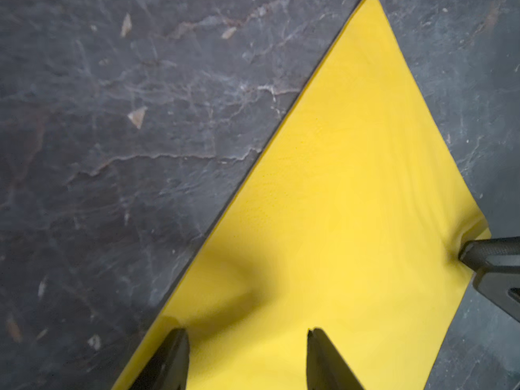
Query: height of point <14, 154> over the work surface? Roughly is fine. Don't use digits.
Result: Zero centimetres.
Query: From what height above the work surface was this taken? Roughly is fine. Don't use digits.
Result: Nine centimetres.
